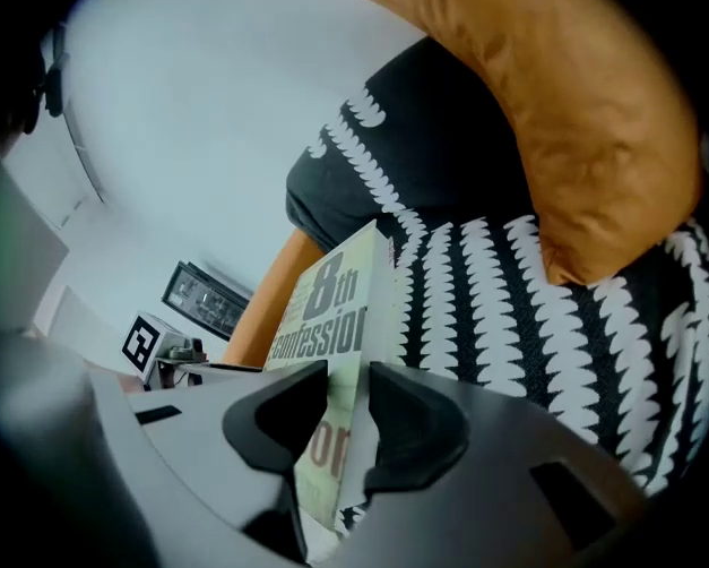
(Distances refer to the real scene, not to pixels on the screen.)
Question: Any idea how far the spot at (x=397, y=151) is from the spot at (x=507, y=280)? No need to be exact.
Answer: 0.26 metres

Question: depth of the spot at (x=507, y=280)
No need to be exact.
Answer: 0.17 metres

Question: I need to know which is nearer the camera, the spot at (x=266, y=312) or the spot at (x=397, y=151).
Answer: the spot at (x=397, y=151)

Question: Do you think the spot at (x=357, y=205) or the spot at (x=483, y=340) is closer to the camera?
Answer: the spot at (x=483, y=340)

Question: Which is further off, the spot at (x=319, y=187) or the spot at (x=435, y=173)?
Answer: the spot at (x=319, y=187)

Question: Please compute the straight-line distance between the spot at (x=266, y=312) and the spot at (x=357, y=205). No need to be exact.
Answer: 0.30 metres

